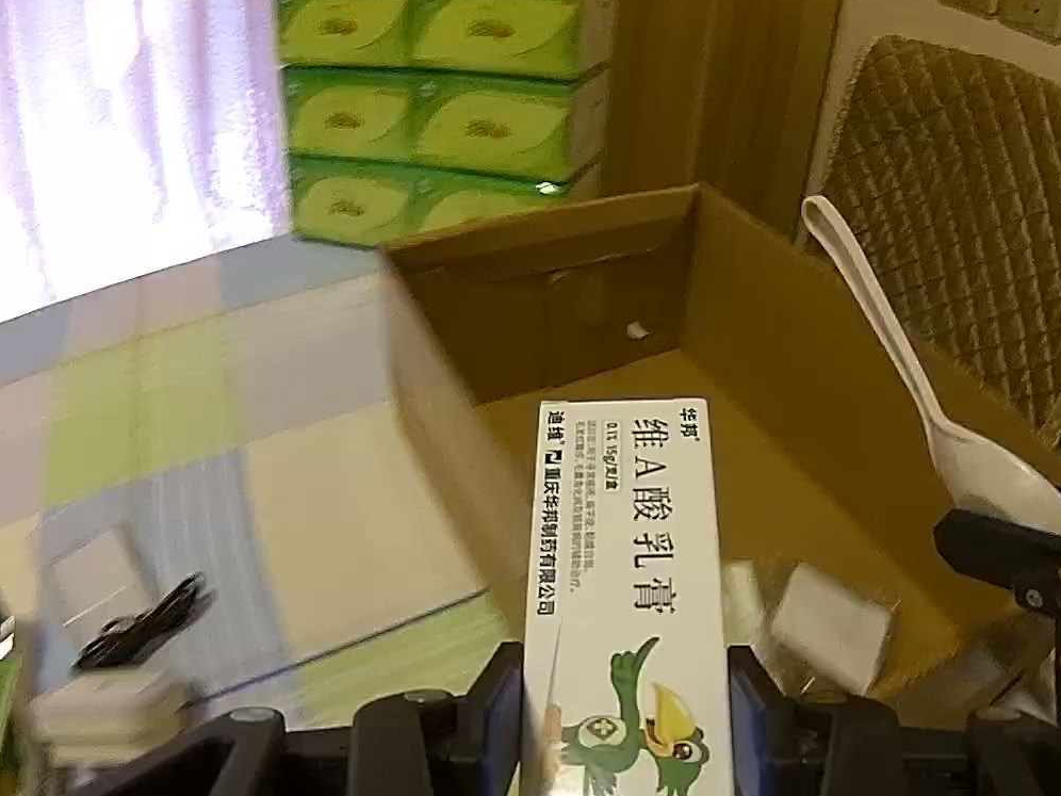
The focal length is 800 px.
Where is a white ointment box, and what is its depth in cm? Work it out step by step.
Location: (632, 600)
Endpoints: (524, 642), (724, 638)
Size in pixels = √((724 − 524)² + (642 − 638)²) = 200 px
Real size ≈ 3.6 cm
Depth = focal length × real size ÷ size in pixels = 800 × 3.6 ÷ 200 = 14.4 cm
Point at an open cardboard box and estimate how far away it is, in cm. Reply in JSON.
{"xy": [754, 344], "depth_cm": 49.0}
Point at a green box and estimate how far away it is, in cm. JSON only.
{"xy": [502, 28], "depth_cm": 49.9}
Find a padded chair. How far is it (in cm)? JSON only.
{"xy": [999, 280], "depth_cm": 73.7}
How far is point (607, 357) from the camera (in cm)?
53.5
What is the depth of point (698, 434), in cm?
16.9
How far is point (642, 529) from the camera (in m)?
0.155
